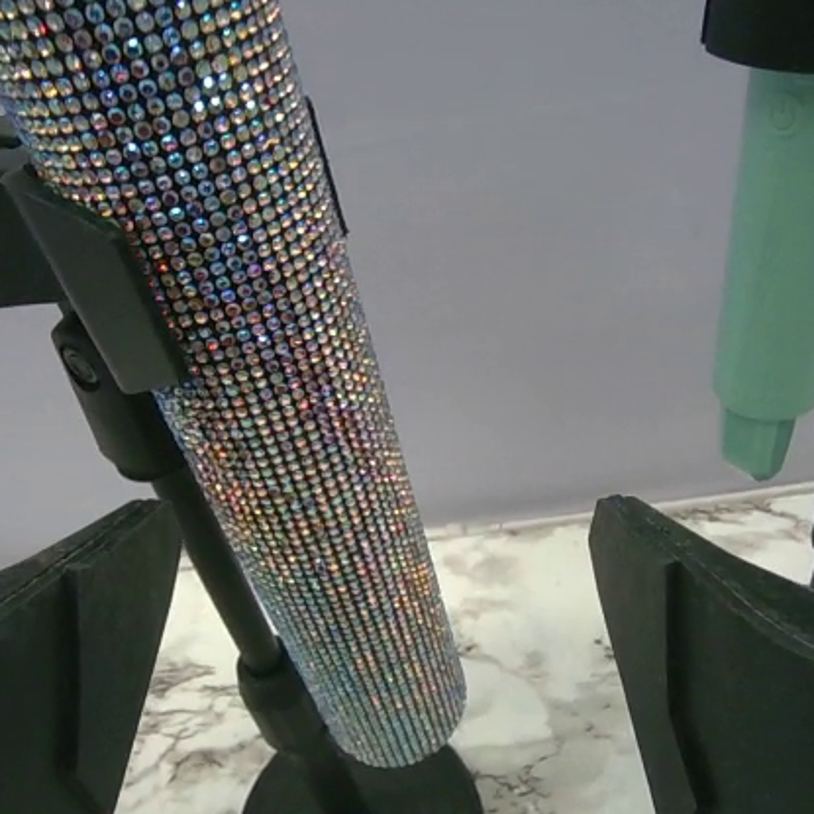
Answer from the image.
is the rhinestone microphone @ (269, 334) left or right of the mint microphone @ (801, 238) in this picture? left
Quick one: is the rhinestone microphone @ (269, 334) farther from the lens than the mint microphone @ (801, 238), or closer? closer
